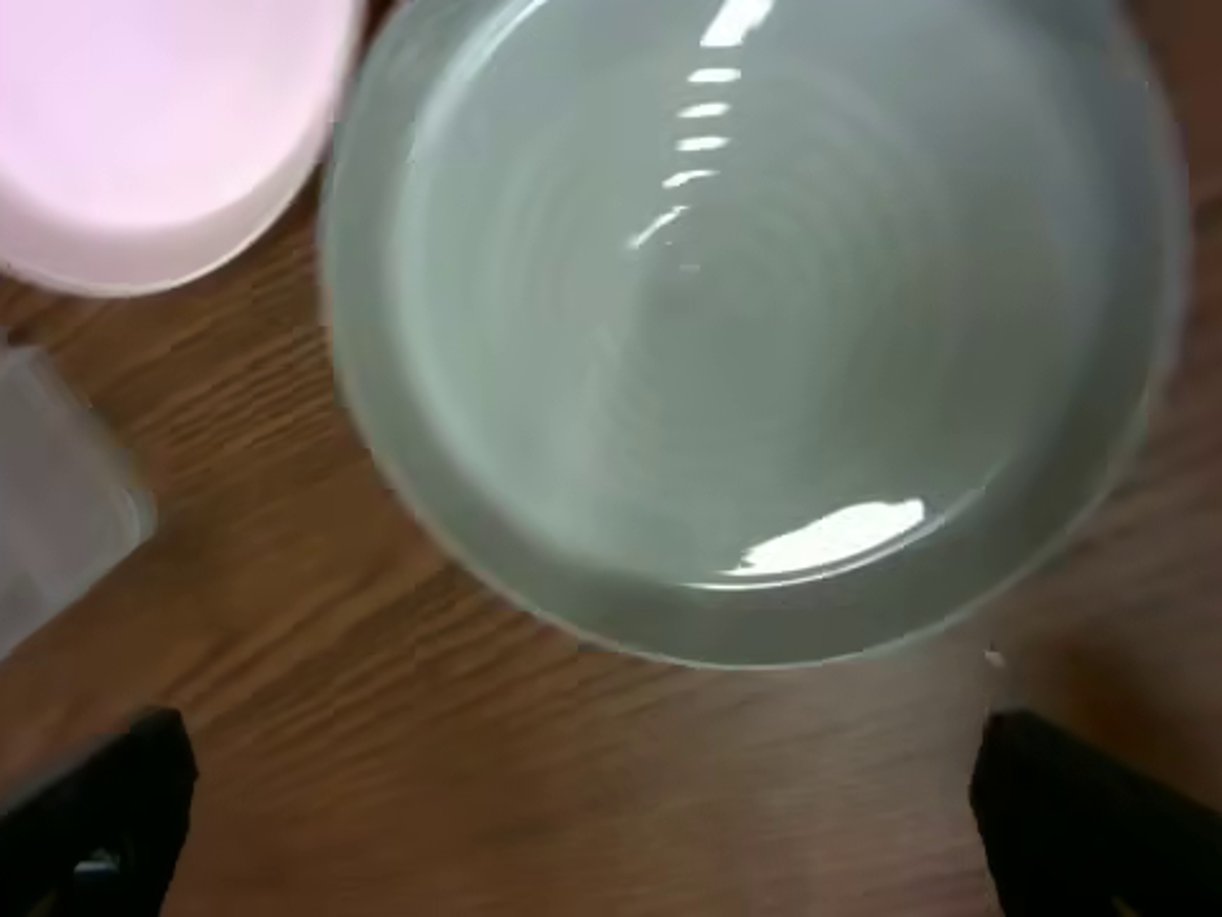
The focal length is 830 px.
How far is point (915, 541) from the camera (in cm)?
20.9
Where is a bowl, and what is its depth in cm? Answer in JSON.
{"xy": [757, 243], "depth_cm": 19.4}
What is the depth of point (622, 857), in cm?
28.6
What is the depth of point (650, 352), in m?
0.213
